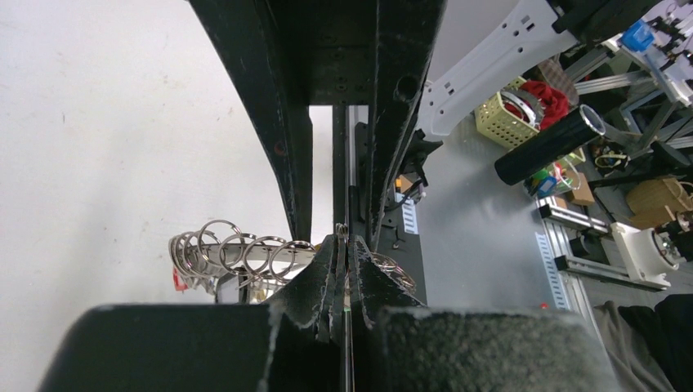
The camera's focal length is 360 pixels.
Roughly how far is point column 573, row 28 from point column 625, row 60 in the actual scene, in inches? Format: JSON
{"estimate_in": 124.0}

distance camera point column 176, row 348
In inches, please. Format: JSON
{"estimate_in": 1.2}

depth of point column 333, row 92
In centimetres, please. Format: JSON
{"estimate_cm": 16.3}

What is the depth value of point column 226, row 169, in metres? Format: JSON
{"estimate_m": 0.477}

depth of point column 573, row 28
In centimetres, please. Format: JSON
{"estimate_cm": 36.0}

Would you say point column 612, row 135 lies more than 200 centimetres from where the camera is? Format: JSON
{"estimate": true}

